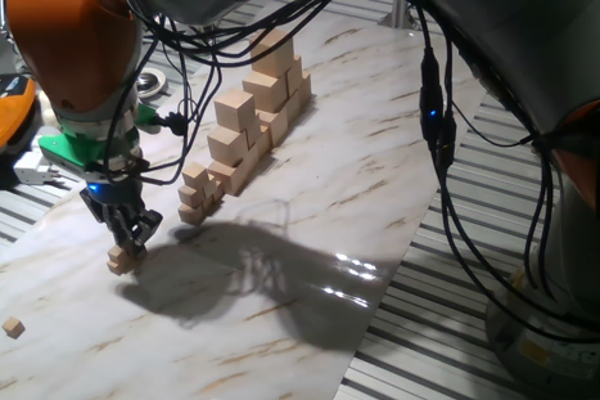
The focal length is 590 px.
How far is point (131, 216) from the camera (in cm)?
86.3
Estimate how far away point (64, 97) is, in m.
0.674
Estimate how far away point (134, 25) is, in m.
0.672
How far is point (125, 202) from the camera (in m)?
0.845
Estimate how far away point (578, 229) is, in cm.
66.9
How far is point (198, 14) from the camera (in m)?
0.570
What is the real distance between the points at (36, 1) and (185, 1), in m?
0.166
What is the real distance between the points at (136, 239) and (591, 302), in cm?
63.4
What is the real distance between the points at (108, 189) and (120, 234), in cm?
15.2
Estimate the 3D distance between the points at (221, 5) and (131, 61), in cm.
17.3
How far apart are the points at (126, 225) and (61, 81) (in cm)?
27.0
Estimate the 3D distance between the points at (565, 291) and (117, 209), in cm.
60.5
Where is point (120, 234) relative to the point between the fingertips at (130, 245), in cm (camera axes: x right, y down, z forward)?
-1.5, -1.6, -0.3
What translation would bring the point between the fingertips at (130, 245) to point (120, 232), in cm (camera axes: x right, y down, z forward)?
-1.5, -2.1, -0.6
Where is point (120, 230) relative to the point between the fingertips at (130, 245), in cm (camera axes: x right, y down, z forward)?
-1.4, -2.3, -0.7
